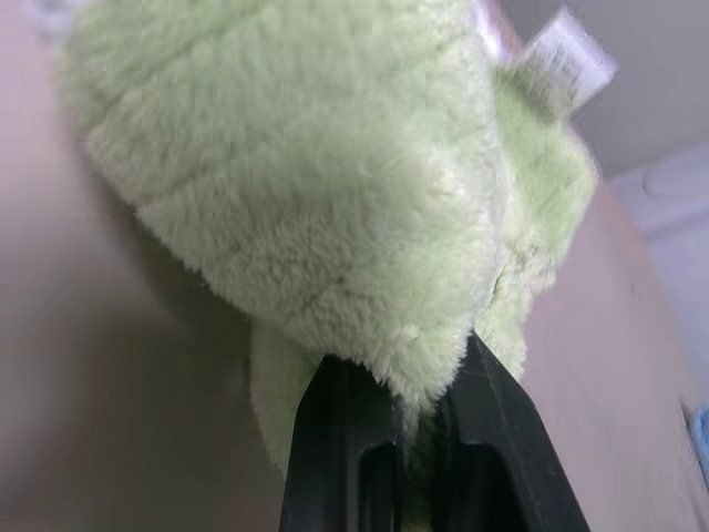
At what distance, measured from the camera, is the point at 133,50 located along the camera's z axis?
6.1 centimetres

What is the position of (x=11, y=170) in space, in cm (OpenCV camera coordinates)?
(-5.9, -1.7, 7.4)

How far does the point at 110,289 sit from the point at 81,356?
0.043ft

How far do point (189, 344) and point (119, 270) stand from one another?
0.067ft

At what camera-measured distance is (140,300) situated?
87mm

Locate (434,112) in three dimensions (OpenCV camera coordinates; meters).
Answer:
(0.012, -0.022, 0.062)

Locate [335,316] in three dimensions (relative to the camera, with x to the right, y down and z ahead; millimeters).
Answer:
(-3, 7, 63)

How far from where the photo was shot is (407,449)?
0.06 meters

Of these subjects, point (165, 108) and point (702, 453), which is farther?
point (702, 453)

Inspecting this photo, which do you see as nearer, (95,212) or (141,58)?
(141,58)

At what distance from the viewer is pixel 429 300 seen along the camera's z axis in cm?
6.2

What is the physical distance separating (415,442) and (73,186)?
0.250 ft

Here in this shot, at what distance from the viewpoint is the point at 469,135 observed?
66mm

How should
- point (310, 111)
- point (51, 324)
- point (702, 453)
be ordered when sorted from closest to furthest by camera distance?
point (310, 111) < point (51, 324) < point (702, 453)

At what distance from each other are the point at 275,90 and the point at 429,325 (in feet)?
0.12

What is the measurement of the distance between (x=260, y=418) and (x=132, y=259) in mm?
41

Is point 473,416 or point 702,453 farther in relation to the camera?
point 702,453

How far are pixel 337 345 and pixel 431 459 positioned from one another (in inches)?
0.88

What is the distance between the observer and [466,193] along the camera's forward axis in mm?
62

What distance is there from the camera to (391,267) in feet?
0.20

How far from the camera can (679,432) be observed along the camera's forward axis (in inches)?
19.45

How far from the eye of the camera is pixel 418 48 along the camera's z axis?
0.06 m

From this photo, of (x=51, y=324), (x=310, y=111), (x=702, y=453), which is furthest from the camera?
(x=702, y=453)
